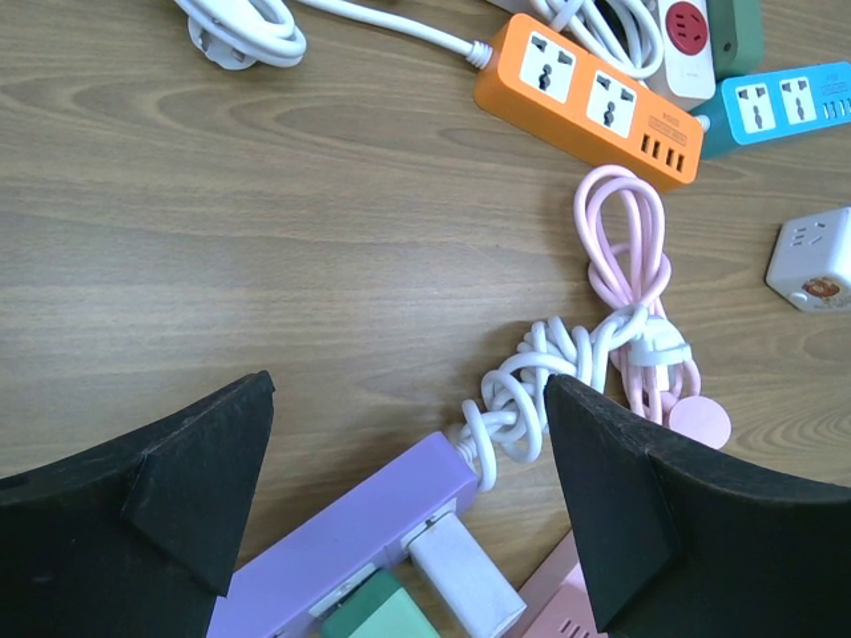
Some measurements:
**If each object's y is its pixel distance from the top edge of the image, which is farther from zero, the white plug adapter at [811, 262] or the pink power strip?**
the pink power strip

**If I draw an arrow from the gripper to the white plug adapter, does it point left or right?**
right

**From the camera's view, which side of the white plug adapter faces away from the pink power strip, right or left, so a sideways reach there won't hit the pink power strip?**
right

**Which way, right or left, should a helper shove the pink power strip, as seen by the camera, so the gap between it and the gripper grows?**
right

